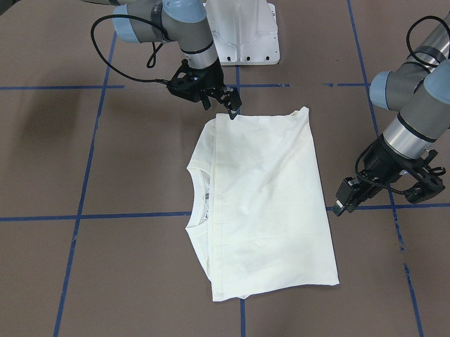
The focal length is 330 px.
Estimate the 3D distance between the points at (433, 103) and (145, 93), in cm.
78.3
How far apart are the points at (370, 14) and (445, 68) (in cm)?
79.1
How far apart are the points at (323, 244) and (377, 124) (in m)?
0.411
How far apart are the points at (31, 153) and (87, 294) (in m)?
0.417
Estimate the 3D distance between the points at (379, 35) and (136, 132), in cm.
85.4
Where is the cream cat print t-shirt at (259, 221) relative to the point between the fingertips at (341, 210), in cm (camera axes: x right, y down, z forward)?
-17.0, 4.3, 13.7
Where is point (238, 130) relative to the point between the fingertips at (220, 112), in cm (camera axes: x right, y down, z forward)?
4.7, 4.6, 2.7
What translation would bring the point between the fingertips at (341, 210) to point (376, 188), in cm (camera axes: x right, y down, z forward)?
5.3, -4.9, -5.6
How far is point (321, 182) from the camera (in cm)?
87.6
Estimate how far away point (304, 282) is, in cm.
76.0
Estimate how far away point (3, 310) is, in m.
0.721
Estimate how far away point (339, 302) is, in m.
0.754
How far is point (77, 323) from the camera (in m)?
0.714
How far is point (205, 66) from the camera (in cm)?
72.8
